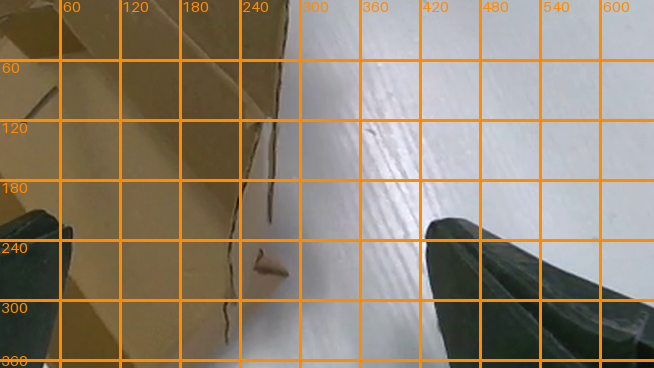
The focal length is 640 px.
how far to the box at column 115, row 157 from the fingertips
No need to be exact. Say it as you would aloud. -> two hundred twenty-one millimetres
